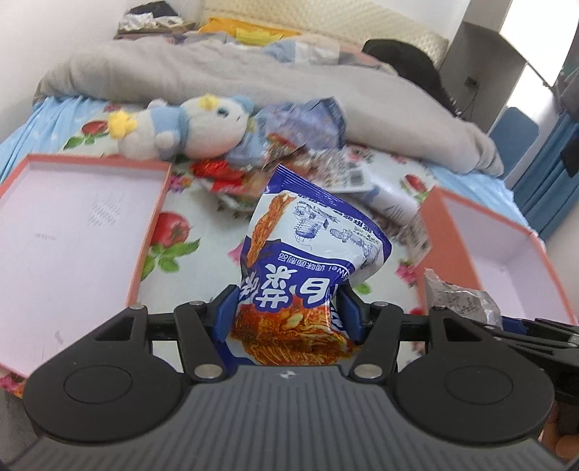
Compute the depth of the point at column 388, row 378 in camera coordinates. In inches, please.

Roughly 2.3 inches

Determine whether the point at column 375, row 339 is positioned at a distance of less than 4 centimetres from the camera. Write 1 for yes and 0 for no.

0

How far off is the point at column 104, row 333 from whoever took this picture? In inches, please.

Roughly 2.8 inches

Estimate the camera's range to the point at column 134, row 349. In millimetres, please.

Roughly 61 millimetres

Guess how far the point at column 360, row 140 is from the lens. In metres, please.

Roughly 0.659 metres

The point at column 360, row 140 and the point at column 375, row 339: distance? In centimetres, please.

Roughly 65.8 centimetres

